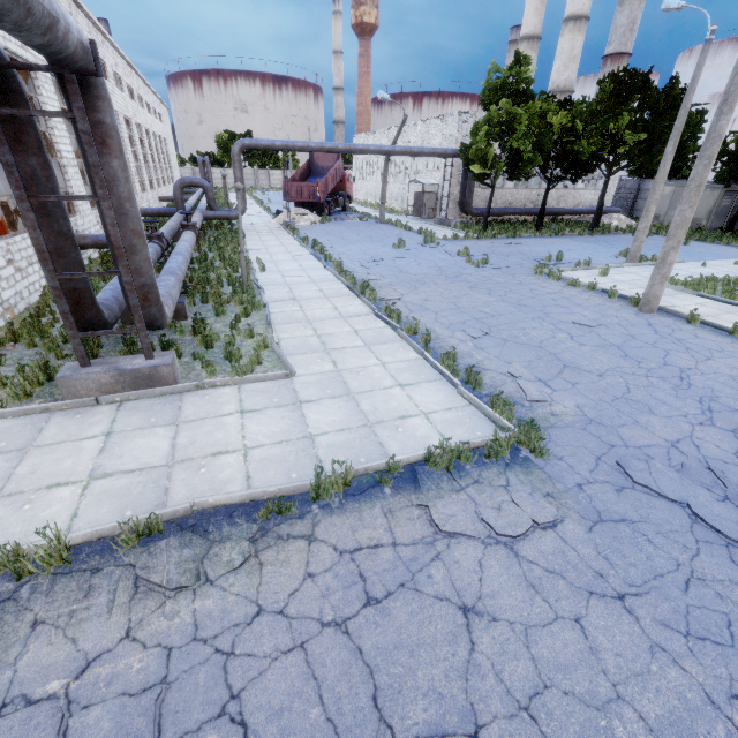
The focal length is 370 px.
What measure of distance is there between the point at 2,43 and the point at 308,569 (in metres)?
18.1

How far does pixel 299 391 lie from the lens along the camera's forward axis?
704 cm

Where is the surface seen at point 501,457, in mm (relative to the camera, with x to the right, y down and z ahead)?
(1940, 1296, 5422)

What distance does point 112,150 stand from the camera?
5562mm

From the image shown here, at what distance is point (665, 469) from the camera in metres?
5.30

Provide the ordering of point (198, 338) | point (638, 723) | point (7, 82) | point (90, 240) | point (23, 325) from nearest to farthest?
point (638, 723) < point (7, 82) < point (198, 338) < point (23, 325) < point (90, 240)

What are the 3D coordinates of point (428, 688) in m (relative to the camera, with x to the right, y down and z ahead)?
(0.49, 2.62, 3.02)

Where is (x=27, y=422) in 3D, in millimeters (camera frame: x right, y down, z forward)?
(-5559, 872, 6000)

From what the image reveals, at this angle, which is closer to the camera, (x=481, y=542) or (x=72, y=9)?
(x=481, y=542)

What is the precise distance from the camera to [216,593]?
12.0 ft

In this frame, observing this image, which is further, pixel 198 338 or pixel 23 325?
pixel 23 325

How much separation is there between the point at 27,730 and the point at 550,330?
1118 centimetres

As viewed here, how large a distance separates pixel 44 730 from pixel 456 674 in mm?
3153

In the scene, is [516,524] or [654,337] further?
[654,337]

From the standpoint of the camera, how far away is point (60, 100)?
1762 cm

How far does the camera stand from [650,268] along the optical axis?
17.5m

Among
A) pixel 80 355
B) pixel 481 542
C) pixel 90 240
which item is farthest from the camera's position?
pixel 90 240

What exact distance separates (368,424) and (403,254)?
582 inches

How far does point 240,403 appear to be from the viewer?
6.64m

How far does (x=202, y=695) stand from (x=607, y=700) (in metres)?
3.26

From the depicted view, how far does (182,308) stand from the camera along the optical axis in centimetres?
998

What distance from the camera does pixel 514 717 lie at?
2871 millimetres

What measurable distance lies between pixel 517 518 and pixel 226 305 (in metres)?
10.0
